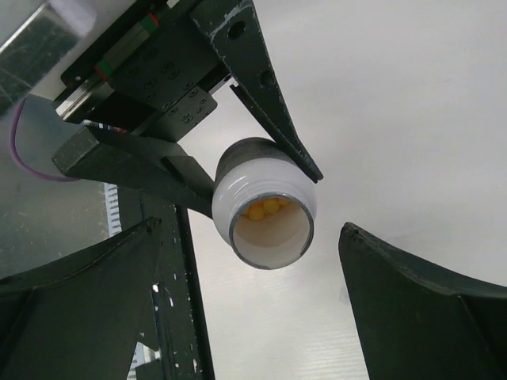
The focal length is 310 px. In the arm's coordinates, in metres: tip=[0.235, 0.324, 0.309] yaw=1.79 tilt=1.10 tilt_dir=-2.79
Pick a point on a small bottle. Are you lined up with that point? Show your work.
Small bottle: at (282, 218)
Where the gripper would land if lowered straight down: (248, 227)
Gap right in the picture ≈ 0.017 m
Gap up in the picture ≈ 0.003 m
Picture right, in the arm's axes = (cos(yaw), sin(yaw)) = (cos(1.79), sin(1.79)) = (-0.217, 0.976)
Picture up, in the arm's axes = (-sin(yaw), cos(yaw)) = (-0.976, -0.217)
Move = gap right * picture right + gap up * picture up = 0.017 * (-0.217, 0.976) + 0.003 * (-0.976, -0.217) = (-0.007, 0.016) m
Goal = tip + move = (0.235, 0.324) + (-0.007, 0.016) = (0.228, 0.340) m
Distance to move = sqrt((-0.007)^2 + 0.016^2) = 0.017 m
Lined up (within 0.02 m)? 0.017 < 0.02, so yes
